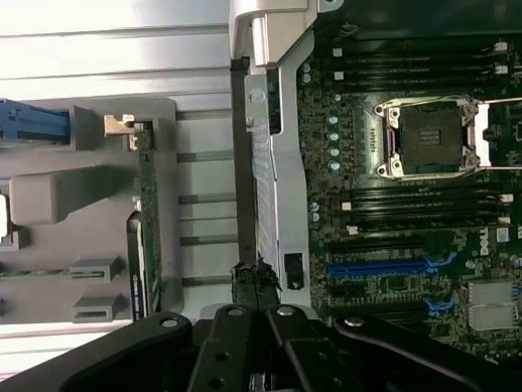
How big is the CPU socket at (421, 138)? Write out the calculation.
Physical size ≈ 8.2 cm
Edges: (384, 140), (473, 136)
Size in pixels = sqrt((473 - 384)^2 + (140 - 136)^2) = 89 px
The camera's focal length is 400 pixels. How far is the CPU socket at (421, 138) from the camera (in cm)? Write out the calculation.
Depth = focal length * physical size / size in pixels = 400 * 8.2 / 89 = 36.9 cm
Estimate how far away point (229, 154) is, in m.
0.377
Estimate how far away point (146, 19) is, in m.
0.370
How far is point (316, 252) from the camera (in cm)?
36.4
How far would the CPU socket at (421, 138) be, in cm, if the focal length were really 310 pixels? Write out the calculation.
Depth = focal length * physical size / size in pixels = 310 * 8.2 / 89 = 28.6 cm
